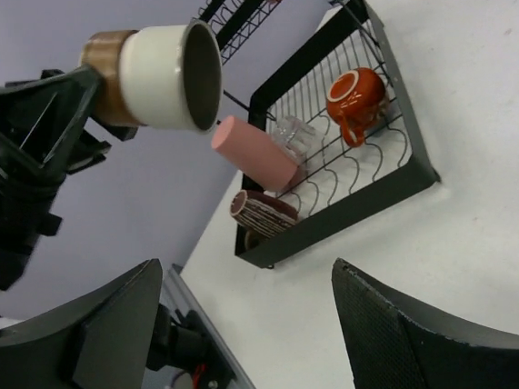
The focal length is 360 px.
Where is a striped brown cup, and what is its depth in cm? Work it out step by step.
Position in the image: (264, 212)
Endpoints: (255, 231), (271, 197)
Span in the image = sqrt((271 - 255)^2 + (231 - 197)^2) = 38 px
True span: about 5.2 cm
Depth = focal length * true span / span in the image = 360 * 5.2 / 38 = 49.3 cm
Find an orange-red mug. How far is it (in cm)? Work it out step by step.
Position in the image: (356, 94)
Endpoints: (331, 86), (378, 120)
Span in the image = sqrt((378 - 331)^2 + (120 - 86)^2) = 58 px
True span: about 8.0 cm
Depth = focal length * true span / span in the image = 360 * 8.0 / 58 = 49.7 cm
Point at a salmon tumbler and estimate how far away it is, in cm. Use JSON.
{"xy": [255, 154], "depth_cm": 55.6}
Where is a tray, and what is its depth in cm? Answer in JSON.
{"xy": [405, 180], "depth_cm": 38.0}
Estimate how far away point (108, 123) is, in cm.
26.3
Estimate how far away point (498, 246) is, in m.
0.320
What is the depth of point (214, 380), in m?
0.539
